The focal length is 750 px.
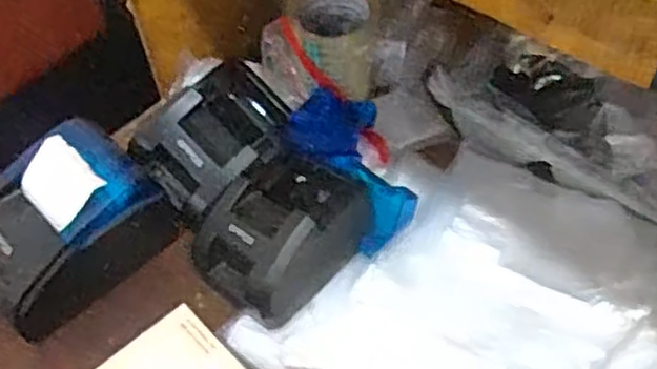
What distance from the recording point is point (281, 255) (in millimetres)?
640

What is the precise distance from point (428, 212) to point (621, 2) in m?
0.36

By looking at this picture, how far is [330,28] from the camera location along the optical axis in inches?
30.87

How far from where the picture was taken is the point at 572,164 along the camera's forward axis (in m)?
0.69

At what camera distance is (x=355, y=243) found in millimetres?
701

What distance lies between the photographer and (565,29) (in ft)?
1.34

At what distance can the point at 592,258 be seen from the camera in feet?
2.19

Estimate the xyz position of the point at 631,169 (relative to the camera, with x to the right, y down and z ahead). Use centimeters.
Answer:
(23.1, -1.1, 57.7)

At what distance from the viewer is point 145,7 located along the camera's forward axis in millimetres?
781

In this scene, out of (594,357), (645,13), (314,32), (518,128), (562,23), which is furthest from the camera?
(314,32)

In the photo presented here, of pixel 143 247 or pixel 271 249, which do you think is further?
pixel 143 247

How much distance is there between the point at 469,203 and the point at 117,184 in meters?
0.33

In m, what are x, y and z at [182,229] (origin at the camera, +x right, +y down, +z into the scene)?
(-0.142, 0.044, 0.723)

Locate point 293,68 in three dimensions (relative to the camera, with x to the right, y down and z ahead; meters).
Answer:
(-0.038, -0.125, 0.810)

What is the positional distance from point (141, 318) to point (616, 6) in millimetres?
502

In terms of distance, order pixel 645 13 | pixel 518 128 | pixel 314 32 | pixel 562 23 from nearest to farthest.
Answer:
pixel 645 13 → pixel 562 23 → pixel 518 128 → pixel 314 32

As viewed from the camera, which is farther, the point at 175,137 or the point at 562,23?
the point at 175,137

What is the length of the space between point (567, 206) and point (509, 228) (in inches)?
2.52

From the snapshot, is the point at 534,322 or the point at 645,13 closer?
the point at 645,13

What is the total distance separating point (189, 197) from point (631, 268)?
1.338 feet

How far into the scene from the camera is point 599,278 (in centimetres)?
65.3

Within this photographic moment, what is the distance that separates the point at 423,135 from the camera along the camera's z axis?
2.595 feet

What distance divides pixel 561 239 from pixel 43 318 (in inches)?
18.73
